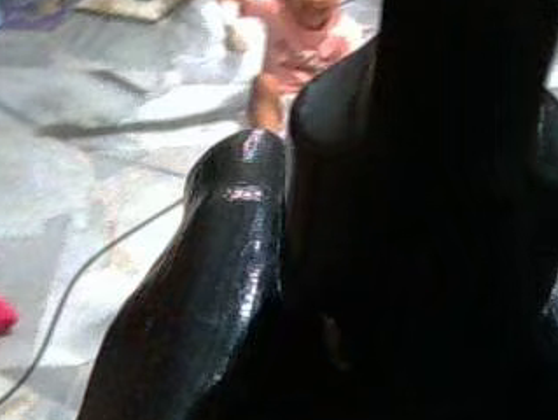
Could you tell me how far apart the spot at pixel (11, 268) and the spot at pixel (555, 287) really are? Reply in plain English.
I get 52.3 inches.
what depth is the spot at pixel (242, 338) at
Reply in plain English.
Looks like 2.5 inches.
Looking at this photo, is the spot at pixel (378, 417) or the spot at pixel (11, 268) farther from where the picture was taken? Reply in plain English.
The spot at pixel (11, 268) is further away.
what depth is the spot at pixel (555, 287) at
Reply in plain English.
Approximately 2.6 inches.
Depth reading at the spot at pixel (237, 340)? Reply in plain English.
Its depth is about 2.4 inches.
